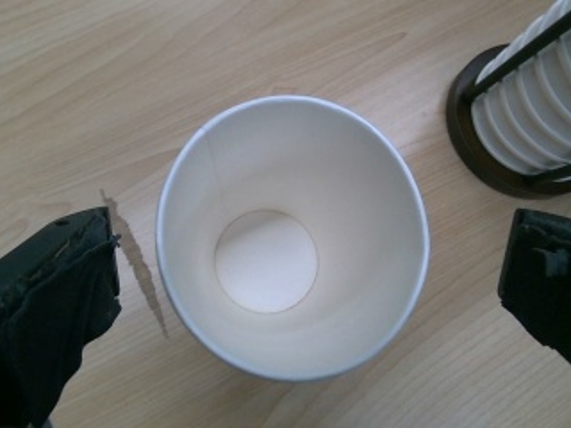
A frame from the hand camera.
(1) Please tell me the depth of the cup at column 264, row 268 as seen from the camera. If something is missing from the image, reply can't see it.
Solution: 22.4 centimetres.
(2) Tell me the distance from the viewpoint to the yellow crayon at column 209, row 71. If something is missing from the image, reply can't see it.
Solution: can't see it
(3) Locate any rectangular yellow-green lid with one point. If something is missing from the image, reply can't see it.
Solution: can't see it
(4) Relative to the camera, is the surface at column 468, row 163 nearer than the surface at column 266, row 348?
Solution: No
